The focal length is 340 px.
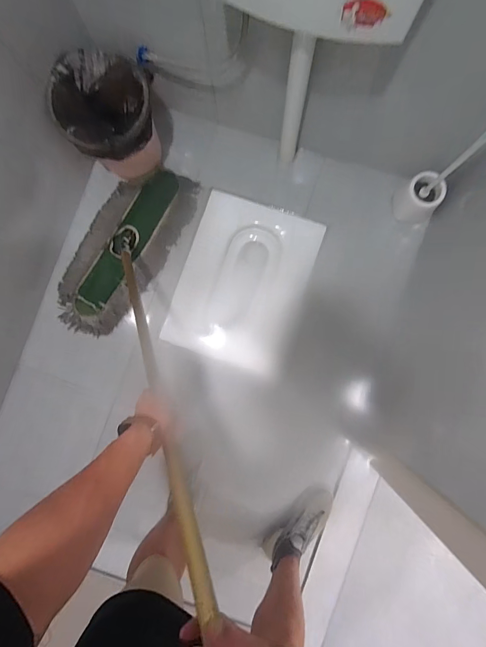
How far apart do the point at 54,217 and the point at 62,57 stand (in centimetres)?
43.6

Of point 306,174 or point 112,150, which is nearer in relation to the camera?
point 112,150

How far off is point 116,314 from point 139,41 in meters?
0.853

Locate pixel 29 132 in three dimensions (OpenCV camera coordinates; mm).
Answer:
(-565, -505, 913)

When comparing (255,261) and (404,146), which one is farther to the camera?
(255,261)

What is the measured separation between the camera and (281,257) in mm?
1265

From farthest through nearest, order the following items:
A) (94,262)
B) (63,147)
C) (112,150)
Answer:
(94,262) > (63,147) > (112,150)

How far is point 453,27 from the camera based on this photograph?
2.373 ft

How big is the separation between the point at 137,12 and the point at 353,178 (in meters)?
0.816

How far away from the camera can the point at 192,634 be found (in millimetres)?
367

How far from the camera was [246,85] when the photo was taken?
3.145ft

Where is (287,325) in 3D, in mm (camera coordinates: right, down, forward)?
(172, 6, 1344)

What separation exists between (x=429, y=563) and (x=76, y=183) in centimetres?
199.3

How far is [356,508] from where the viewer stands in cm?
165.7

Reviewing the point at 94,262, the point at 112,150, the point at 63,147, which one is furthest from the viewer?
the point at 94,262

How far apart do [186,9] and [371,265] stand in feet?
3.313

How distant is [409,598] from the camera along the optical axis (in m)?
1.432

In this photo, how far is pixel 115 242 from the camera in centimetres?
116.2

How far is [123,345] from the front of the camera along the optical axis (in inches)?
46.60

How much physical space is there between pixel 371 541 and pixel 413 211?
144.9cm

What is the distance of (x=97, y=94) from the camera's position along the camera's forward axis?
957 millimetres

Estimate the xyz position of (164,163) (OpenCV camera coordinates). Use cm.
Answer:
(-27.4, -55.9, 120.1)

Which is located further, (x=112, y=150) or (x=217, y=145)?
(x=217, y=145)
